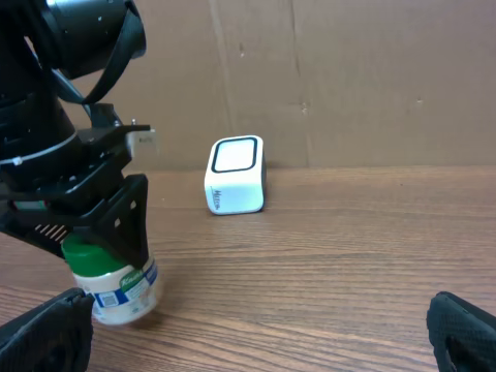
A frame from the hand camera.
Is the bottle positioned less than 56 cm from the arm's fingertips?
yes

